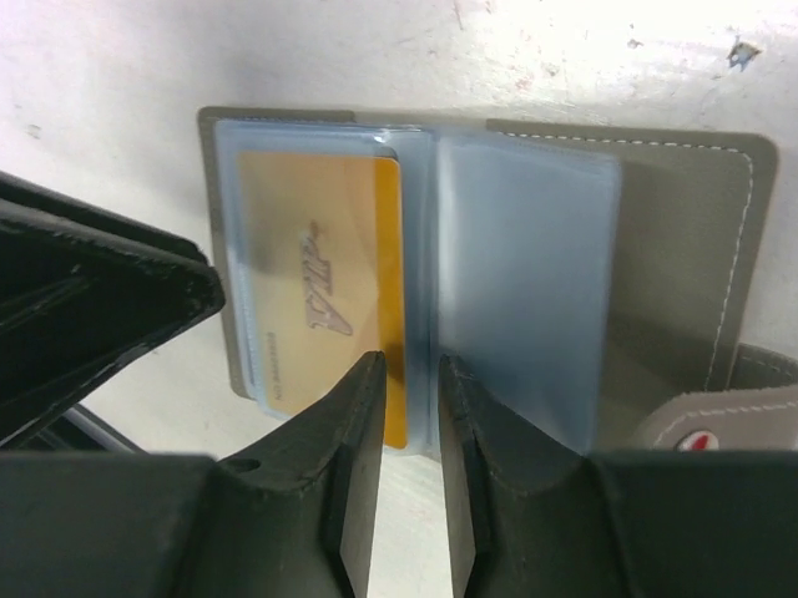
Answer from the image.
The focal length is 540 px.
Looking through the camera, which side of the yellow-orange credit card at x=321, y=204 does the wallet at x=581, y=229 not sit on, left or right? Left
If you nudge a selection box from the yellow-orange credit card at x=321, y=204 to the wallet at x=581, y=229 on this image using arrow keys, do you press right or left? Right
